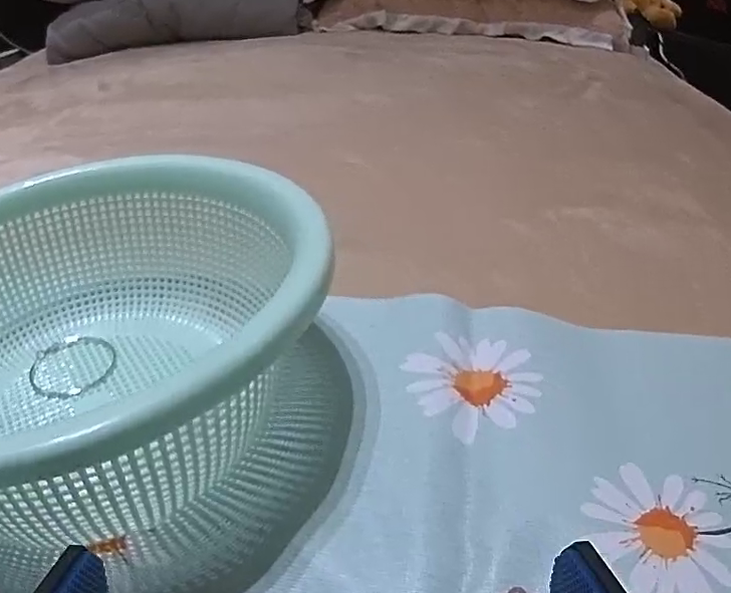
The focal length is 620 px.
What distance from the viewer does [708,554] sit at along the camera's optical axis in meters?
0.176

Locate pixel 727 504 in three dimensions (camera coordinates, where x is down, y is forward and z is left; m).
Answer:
(0.072, 0.193, -0.137)

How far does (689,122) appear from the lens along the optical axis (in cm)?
68.6

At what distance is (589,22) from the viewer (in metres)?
1.143

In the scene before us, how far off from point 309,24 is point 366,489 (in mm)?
1251

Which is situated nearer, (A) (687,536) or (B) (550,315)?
(A) (687,536)

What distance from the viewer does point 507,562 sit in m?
0.183

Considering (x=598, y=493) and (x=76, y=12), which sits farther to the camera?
(x=76, y=12)

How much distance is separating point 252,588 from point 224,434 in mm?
51

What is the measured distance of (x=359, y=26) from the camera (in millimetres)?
1256

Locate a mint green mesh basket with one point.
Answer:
(224, 189)

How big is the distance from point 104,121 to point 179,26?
27.36 inches

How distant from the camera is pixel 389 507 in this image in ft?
0.668

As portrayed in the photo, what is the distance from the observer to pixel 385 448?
0.225 metres

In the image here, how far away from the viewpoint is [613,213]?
416mm

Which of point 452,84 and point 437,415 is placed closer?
point 437,415

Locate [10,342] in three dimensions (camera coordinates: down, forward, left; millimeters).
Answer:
(19, 280, 181)

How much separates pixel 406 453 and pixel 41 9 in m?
1.963
